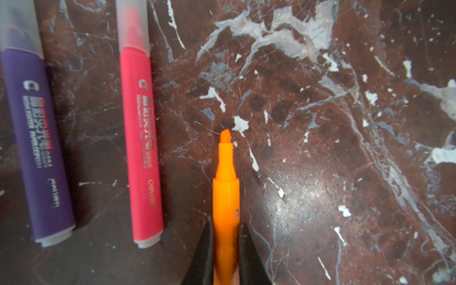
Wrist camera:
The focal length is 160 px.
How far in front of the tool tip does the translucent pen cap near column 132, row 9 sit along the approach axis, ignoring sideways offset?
2in.
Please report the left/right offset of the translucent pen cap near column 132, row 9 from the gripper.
Maybe 2in to the left.
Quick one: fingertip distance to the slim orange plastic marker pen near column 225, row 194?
1in, roughly.
